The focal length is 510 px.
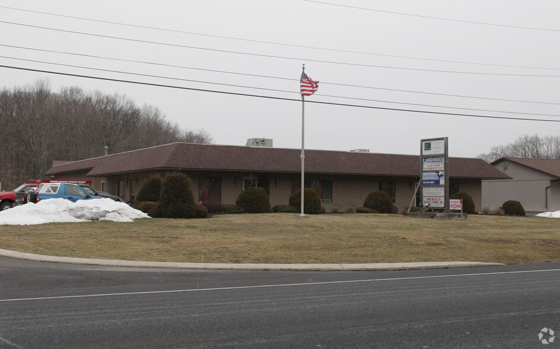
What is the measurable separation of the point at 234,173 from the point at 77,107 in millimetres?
44477

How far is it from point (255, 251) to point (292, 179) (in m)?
21.4

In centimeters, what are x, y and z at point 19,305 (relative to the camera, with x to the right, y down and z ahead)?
(-416, 210, 810)

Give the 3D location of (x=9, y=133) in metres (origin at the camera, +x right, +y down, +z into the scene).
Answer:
(-33.78, -5.14, 63.25)

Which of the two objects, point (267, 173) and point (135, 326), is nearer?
point (135, 326)

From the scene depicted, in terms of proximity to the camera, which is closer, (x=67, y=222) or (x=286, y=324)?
(x=286, y=324)

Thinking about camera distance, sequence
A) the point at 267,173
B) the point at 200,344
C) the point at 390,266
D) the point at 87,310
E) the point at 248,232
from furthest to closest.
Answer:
the point at 267,173 → the point at 248,232 → the point at 390,266 → the point at 87,310 → the point at 200,344

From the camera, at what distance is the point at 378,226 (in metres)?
24.1

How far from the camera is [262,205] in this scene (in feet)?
105

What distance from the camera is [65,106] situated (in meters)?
69.9

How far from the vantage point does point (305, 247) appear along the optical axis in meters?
16.7

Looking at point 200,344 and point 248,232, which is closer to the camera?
point 200,344

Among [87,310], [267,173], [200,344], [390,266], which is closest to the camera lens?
[200,344]

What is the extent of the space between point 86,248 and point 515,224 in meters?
22.9

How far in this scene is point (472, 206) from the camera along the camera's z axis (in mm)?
36625

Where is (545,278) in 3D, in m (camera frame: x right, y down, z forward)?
(6.10, 2.38, 11.66)

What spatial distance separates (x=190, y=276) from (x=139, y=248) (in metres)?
4.54

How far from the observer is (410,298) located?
892 cm

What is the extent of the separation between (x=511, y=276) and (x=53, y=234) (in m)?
15.4

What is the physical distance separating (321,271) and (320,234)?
7.45 m

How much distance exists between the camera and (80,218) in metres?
23.2

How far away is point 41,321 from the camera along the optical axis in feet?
23.0

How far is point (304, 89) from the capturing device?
27.9m
